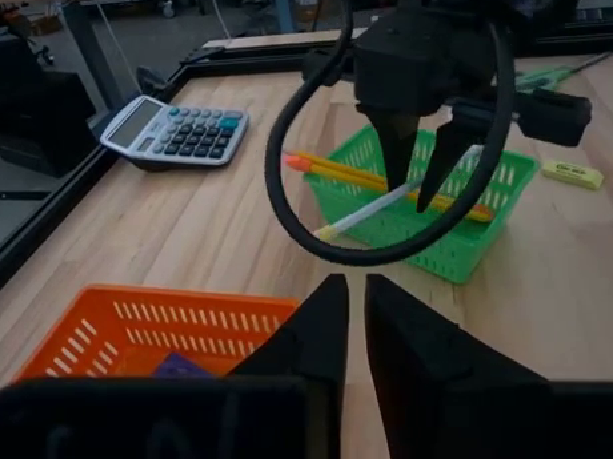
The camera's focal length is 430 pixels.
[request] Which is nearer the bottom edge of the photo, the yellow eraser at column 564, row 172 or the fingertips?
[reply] The fingertips
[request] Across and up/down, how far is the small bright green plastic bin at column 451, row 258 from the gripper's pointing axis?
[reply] Right 3.1 in, down 2.8 in
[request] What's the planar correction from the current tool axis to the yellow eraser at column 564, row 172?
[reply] Right 8.3 in, down 1.4 in
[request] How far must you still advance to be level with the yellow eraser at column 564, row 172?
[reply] 11.5 in
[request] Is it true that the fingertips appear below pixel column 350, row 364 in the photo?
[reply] No
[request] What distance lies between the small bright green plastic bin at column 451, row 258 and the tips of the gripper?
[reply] 8.1 in
